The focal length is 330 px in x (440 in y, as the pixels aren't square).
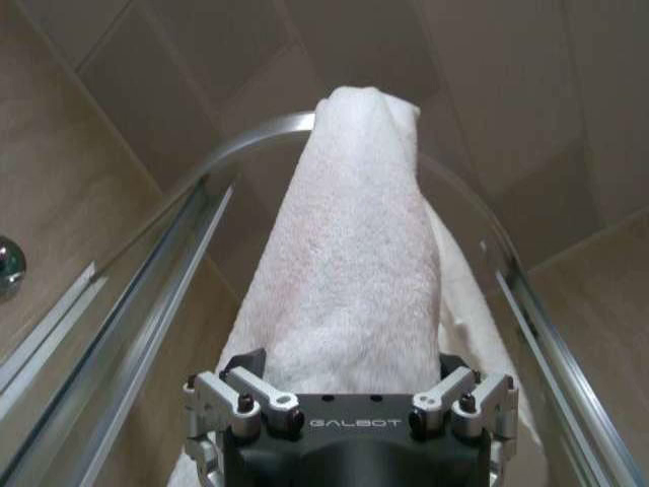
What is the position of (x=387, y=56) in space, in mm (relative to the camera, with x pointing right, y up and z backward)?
(162, 393, -894)

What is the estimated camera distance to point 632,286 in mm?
960

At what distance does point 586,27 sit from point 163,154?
4.015 ft

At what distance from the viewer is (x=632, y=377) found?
2.724 ft

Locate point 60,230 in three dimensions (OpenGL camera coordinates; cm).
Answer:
(-63.1, 3.3, -77.0)

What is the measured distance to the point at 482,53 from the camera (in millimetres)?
887

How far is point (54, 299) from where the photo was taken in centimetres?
70.8

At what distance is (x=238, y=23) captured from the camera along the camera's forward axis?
87.2 centimetres

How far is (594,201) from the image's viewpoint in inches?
41.77

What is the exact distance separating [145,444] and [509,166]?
1.15m

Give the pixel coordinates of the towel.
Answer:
(354, 274)

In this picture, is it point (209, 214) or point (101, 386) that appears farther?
point (209, 214)

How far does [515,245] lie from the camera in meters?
1.13

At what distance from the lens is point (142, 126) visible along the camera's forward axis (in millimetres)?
999

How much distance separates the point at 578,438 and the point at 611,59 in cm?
87.3

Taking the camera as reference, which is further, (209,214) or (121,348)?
(209,214)

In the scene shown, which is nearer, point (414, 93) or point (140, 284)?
point (140, 284)

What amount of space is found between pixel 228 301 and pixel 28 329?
597mm
